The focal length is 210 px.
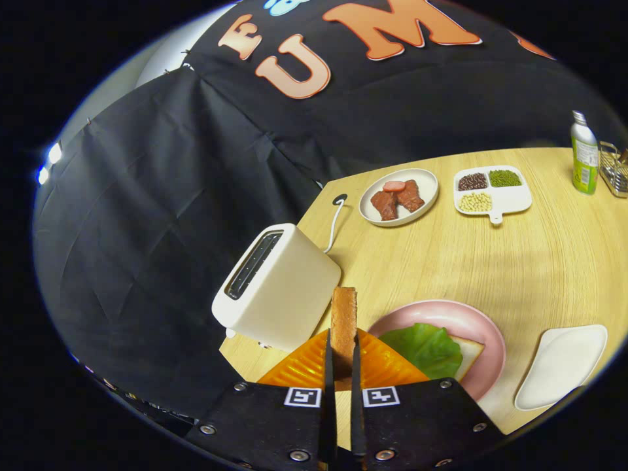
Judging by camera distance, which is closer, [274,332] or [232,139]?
[274,332]

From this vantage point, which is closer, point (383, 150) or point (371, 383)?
point (371, 383)

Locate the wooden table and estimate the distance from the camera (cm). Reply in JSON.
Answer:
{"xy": [507, 261], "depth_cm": 21.2}

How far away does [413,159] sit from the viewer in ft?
2.177

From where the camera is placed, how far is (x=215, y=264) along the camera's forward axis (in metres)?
0.897

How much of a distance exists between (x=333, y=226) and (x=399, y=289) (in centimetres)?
26.3

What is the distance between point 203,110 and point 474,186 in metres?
1.187

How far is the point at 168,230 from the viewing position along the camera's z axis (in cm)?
77.1

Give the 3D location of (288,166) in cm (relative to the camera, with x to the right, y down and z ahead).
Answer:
(-13.9, -41.0, 106.3)

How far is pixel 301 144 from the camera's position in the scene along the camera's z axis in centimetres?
94.3

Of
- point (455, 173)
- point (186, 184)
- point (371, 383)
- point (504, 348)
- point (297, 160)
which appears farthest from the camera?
point (297, 160)

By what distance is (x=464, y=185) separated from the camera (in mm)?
353

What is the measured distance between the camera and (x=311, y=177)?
43.07 inches

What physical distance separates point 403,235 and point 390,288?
0.426 ft

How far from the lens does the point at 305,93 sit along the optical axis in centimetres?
65.4

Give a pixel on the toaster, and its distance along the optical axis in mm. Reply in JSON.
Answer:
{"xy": [275, 288], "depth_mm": 306}

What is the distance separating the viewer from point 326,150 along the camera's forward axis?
913 mm

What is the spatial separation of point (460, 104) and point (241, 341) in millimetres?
947

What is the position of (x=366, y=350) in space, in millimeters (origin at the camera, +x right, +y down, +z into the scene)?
(28, 77, 105)
